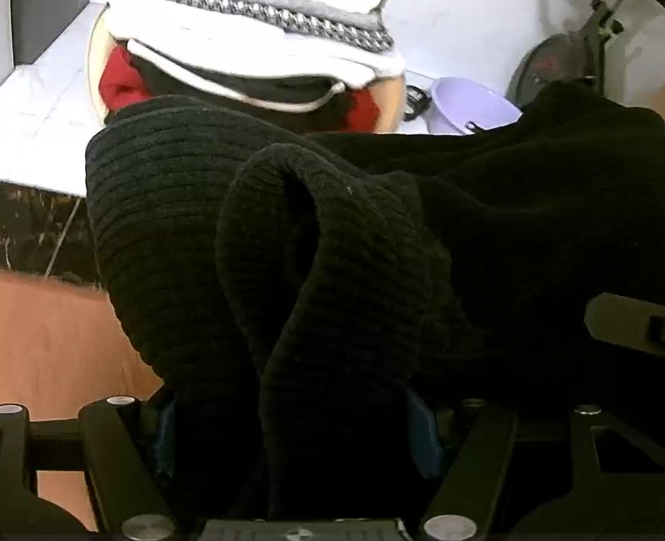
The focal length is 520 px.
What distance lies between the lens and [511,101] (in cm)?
214.6

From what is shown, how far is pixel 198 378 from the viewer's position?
11.3 centimetres

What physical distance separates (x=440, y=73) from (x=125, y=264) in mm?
2414

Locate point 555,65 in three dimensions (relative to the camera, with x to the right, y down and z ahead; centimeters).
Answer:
(91.9, -81.8, 186.1)

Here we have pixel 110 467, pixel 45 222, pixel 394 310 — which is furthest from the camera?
pixel 45 222

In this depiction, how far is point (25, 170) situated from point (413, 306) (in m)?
1.466

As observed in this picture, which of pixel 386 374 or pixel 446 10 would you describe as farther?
pixel 446 10

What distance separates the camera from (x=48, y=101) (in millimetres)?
1443

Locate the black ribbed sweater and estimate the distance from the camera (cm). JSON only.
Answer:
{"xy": [365, 247], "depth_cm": 10.1}

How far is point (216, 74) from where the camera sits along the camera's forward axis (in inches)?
30.54

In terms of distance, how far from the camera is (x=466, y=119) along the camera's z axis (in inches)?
81.65

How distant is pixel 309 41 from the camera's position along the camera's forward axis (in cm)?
77.7

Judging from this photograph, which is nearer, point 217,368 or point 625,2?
point 217,368

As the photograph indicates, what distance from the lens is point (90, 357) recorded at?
995 mm

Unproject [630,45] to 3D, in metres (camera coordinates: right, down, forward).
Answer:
(1.305, -0.947, 1.824)

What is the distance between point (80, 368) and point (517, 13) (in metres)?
2.170

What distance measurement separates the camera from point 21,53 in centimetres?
146.9

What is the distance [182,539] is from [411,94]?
2115 mm
